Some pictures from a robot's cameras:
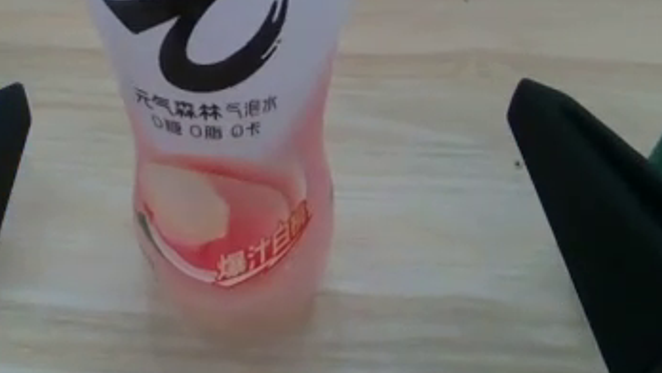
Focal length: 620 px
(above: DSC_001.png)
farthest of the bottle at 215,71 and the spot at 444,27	the spot at 444,27
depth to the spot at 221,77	0.130 metres
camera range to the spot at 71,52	0.321 metres
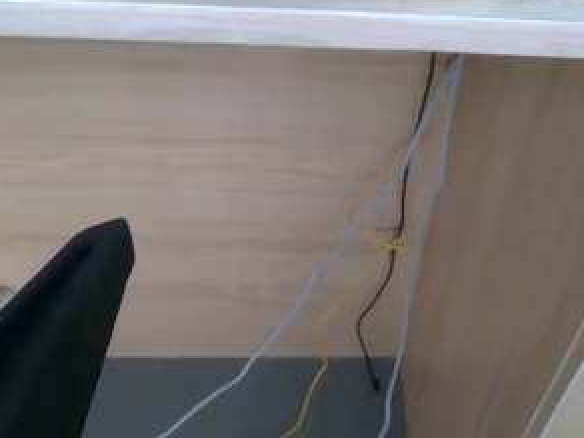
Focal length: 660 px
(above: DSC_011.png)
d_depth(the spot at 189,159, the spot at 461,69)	0.131 metres
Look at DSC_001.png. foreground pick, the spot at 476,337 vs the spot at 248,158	the spot at 248,158
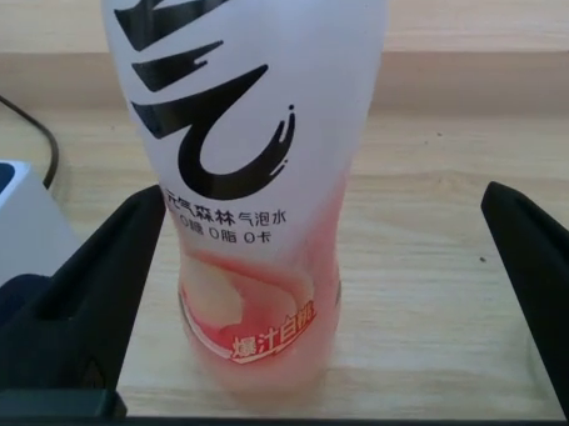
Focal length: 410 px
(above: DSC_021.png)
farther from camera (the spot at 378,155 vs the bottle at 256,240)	the spot at 378,155
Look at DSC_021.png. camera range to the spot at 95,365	0.079 metres
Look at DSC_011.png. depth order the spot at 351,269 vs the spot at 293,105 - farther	the spot at 351,269
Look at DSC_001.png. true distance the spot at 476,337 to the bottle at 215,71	0.146 metres
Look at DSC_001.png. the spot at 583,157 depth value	0.106 metres
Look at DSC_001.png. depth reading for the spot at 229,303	0.195 metres
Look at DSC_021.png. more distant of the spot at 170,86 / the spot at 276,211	the spot at 276,211
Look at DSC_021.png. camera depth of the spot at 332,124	0.090 metres
